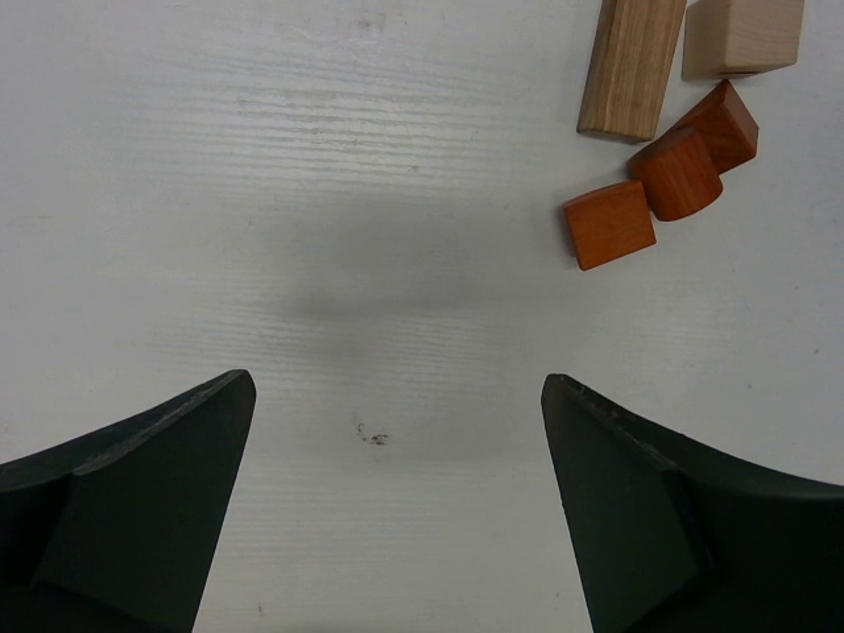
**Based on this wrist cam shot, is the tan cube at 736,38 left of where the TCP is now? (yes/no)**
no

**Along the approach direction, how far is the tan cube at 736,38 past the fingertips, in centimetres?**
It's 12.9 centimetres.

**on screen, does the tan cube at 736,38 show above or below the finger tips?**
The tan cube at 736,38 appears above the finger tips in the picture.

